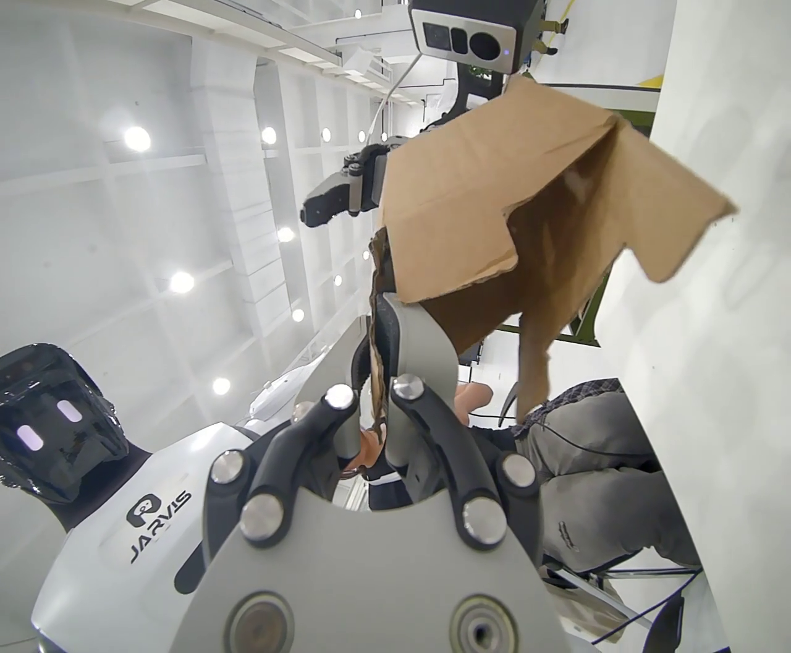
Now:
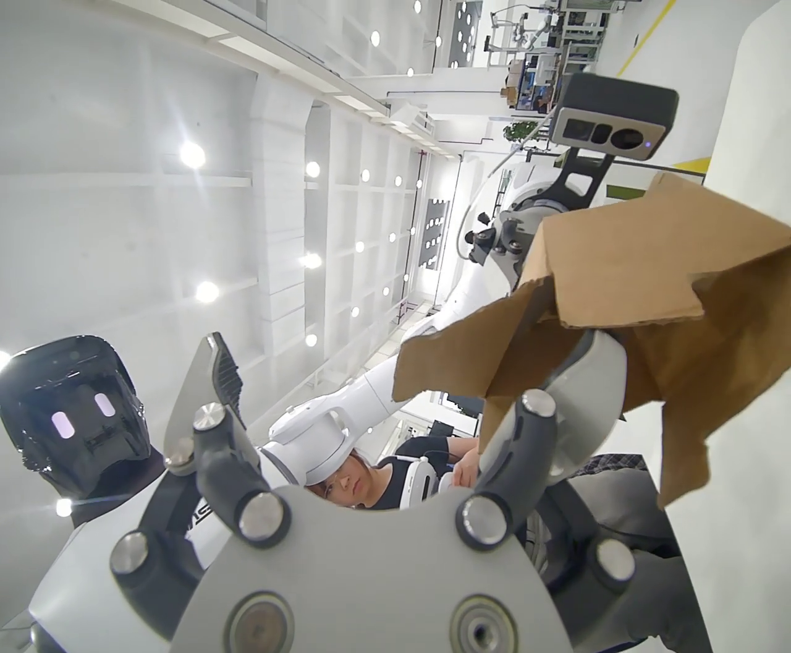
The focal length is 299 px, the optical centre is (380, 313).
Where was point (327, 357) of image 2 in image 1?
[317, 329]
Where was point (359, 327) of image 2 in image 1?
[344, 295]
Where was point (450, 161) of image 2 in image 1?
[414, 107]
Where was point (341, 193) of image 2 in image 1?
[303, 157]
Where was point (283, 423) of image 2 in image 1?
[263, 399]
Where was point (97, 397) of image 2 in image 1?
[60, 404]
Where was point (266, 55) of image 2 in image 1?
[196, 15]
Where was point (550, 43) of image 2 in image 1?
out of view
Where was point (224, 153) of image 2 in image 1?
[170, 130]
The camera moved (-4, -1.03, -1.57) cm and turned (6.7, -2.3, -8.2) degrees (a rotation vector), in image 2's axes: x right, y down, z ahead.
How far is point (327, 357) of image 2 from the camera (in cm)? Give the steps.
In image 1: (317, 329)
Lens distortion: small
With the camera's turn undone = (317, 329) rotated by (-6.7, 2.3, 8.2) degrees = (325, 356)
Shift in x = 325 − 327 = -2 px, too small to triangulate
Depth by eye ≈ 620.2 cm
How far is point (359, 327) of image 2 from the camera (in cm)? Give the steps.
In image 1: (344, 295)
Lens distortion: small
With the camera's turn undone = (344, 295) rotated by (-6.7, 2.3, 8.2) degrees = (357, 326)
Shift in x = 357 − 359 = -2 px, too small to triangulate
Depth by eye ≈ 695.0 cm
